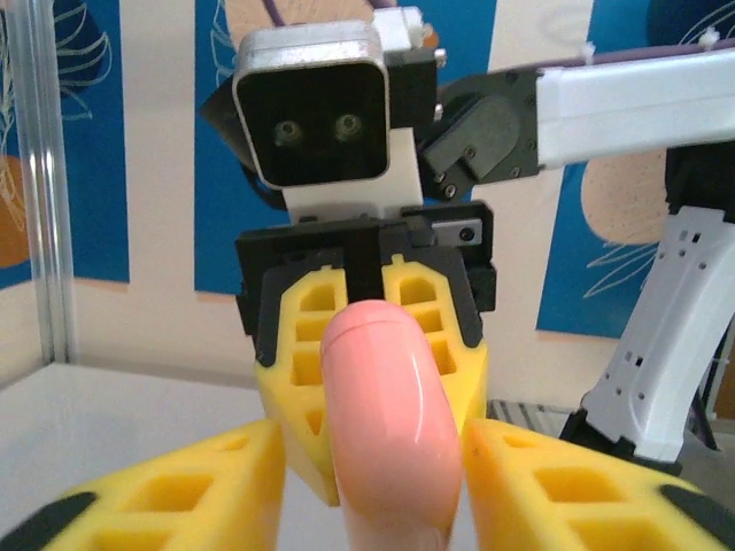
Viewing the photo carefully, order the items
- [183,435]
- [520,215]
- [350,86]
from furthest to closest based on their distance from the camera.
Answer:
1. [520,215]
2. [183,435]
3. [350,86]

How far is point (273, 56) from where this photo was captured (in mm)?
118

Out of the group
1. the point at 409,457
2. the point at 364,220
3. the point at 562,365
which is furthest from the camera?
the point at 562,365

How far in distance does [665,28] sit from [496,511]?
0.72 m

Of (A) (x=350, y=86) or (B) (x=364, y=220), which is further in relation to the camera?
(B) (x=364, y=220)

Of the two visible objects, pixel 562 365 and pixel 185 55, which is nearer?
pixel 185 55

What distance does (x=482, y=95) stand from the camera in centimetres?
22.5

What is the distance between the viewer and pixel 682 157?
0.35 m

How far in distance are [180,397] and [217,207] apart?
0.29m

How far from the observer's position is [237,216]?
697 mm

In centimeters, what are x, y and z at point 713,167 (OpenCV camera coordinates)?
(25.6, -8.0, 33.2)

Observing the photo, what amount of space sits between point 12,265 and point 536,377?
2.673 feet

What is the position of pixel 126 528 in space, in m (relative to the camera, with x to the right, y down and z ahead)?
(-0.030, 0.032, 0.056)

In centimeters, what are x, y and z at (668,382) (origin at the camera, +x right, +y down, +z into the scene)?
(22.8, 8.2, 33.9)

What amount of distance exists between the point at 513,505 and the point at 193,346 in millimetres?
755

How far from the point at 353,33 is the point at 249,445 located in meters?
0.11

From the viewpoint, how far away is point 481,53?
0.60 metres

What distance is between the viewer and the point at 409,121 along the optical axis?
14.0cm

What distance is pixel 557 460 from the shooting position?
7.0 centimetres

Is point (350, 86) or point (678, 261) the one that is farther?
point (678, 261)

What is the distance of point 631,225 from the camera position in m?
0.64

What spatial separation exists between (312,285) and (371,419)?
7.5cm

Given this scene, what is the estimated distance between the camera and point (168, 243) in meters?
0.72
